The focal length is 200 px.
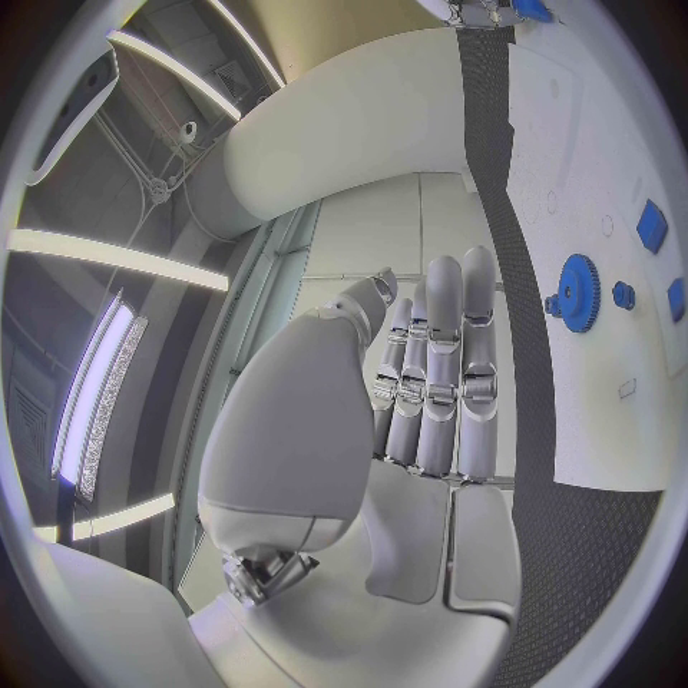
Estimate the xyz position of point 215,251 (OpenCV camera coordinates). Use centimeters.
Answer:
(-149.1, -85.6, 181.7)

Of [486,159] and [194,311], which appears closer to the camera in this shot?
[486,159]

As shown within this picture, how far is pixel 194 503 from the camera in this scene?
1.227 metres

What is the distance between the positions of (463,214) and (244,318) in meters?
2.070

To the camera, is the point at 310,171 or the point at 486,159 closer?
the point at 486,159

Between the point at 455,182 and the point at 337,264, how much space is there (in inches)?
42.75

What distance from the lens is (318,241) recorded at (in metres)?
1.479

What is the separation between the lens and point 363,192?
149.4 cm

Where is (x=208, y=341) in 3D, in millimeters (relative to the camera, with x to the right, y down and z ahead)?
(-1233, -28, 1475)

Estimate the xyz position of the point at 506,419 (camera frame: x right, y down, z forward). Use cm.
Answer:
(76.0, 28.1, 72.2)

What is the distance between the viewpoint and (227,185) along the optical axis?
4.319 feet

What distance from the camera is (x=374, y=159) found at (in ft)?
3.708

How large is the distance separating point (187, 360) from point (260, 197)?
1.397 m

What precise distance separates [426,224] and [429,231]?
0.060 m

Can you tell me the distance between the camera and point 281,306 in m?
1.837

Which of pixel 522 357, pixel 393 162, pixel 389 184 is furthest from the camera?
pixel 389 184

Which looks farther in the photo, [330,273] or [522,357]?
[330,273]

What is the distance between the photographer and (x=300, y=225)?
2186 millimetres

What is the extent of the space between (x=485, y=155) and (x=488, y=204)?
0.096 m

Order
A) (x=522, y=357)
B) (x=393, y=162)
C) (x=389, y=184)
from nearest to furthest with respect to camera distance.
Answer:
(x=522, y=357)
(x=393, y=162)
(x=389, y=184)

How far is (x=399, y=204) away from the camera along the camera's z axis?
1306mm

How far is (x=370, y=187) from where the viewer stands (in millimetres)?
1481

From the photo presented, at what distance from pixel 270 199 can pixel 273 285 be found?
0.744 meters
